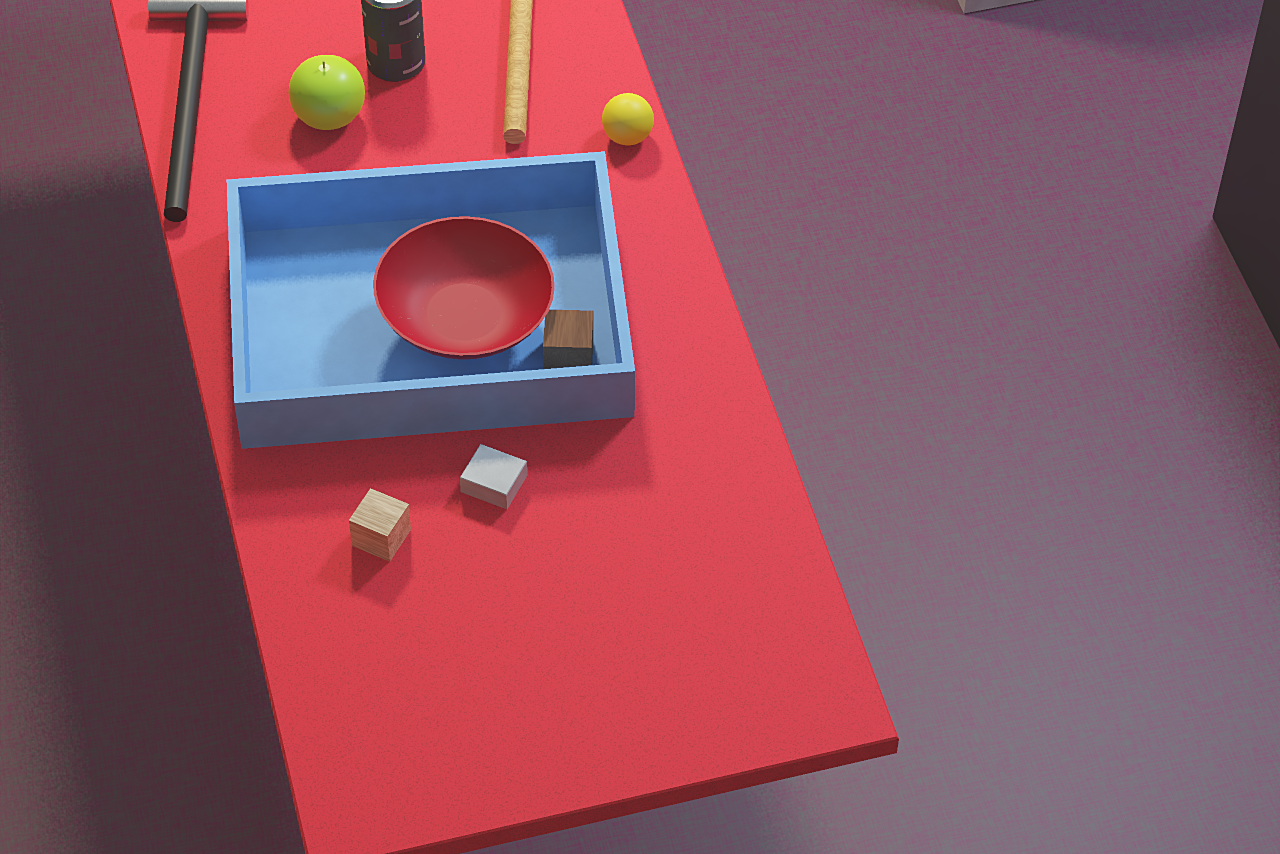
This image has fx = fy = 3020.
(1) How far does the block @ (493, 476) lie from the point of view of this shot? Answer in centimeters. Roughly is fine. Use a full sentence.
Solution: The block @ (493, 476) lies at roughly 301cm from the camera.
(2) is the ball @ (627, 119) closer than 200cm to the camera
Solution: No
(3) I need to know: is the bowl @ (463, 287) over 130cm from the camera?
Solution: Yes
